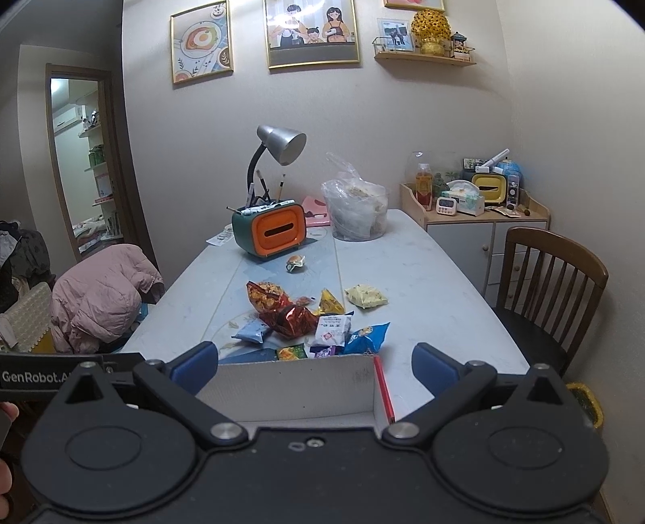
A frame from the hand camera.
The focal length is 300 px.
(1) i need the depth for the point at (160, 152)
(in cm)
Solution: approximately 120.4 centimeters
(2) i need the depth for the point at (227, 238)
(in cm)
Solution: approximately 110.5 centimeters
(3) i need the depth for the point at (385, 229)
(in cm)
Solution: approximately 102.9 centimeters
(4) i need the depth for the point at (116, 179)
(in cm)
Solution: approximately 231.2 centimeters
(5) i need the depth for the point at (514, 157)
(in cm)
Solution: approximately 116.4 centimeters
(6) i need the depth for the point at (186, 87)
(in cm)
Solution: approximately 107.1 centimeters
